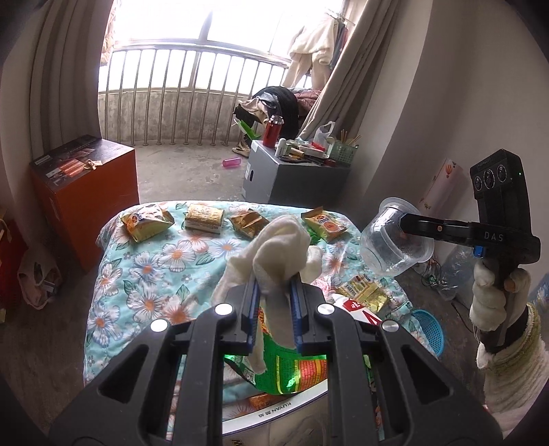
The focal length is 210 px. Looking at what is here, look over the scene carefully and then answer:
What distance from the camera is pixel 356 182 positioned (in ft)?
4.638

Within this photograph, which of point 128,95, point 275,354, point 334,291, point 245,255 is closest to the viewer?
point 245,255

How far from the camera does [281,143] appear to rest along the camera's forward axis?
1060 mm

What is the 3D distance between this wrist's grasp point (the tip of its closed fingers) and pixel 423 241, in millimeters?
154

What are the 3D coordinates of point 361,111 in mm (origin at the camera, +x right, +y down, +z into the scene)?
(609, -763, 1283)

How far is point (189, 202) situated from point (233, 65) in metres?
1.921

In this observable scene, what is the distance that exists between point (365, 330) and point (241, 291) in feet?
0.192

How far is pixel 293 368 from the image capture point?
0.224 metres

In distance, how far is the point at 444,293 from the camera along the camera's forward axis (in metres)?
1.103

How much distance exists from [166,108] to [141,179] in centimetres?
87.6

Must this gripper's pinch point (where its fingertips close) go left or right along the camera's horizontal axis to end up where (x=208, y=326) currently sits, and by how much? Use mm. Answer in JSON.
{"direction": "left", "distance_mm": 25}

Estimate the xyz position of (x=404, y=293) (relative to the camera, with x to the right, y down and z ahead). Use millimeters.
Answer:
(296, 173, 401)

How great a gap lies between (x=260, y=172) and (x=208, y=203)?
2.476 ft

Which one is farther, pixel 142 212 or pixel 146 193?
pixel 146 193

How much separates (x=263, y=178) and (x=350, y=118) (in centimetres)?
81.2

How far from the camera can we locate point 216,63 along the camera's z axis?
5.180ft

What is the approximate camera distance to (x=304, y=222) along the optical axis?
511 millimetres

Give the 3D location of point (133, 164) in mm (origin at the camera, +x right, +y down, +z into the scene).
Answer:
(-642, -242, 775)

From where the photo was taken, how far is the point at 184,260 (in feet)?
1.057

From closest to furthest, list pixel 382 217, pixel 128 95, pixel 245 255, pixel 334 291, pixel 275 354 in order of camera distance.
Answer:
pixel 245 255 < pixel 382 217 < pixel 275 354 < pixel 334 291 < pixel 128 95

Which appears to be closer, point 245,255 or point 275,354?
point 245,255

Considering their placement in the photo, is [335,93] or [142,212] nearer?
[142,212]

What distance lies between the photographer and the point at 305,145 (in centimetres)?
122.6

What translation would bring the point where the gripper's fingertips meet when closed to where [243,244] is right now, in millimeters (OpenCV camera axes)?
(-61, 13, 260)

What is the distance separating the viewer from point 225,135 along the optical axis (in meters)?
2.137

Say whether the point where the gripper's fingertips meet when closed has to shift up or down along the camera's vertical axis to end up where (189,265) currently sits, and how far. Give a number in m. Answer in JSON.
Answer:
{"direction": "down", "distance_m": 0.042}

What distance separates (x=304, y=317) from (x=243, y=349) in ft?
0.087
